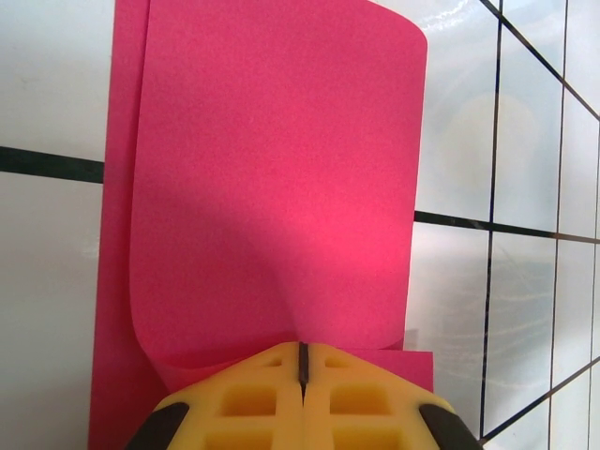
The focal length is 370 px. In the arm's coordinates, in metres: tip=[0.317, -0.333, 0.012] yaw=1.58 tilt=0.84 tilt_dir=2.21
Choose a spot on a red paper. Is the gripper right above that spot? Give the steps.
Red paper: at (277, 145)
Spot straight below the gripper: (295, 358)
Gap right in the image ≈ -0.007 m
Gap up in the image ≈ 0.054 m
Image right, in the arm's axes = (cos(yaw), sin(yaw)) = (cos(1.58), sin(1.58)) = (-0.009, 1.000)
Image up, in the arm's axes = (-sin(yaw), cos(yaw)) = (-1.000, -0.009)
Move = gap right × image right + gap up × image up = -0.007 × (-0.009, 1.000) + 0.054 × (-1.000, -0.009) = (-0.054, -0.007) m
Target = tip + move = (0.317, -0.333) + (-0.054, -0.007) = (0.263, -0.340) m
Length of the move = √((-0.054)² + (-0.007)²) = 0.054 m
Lined up (within 0.02 m)? 0.054 ≥ 0.02, so no
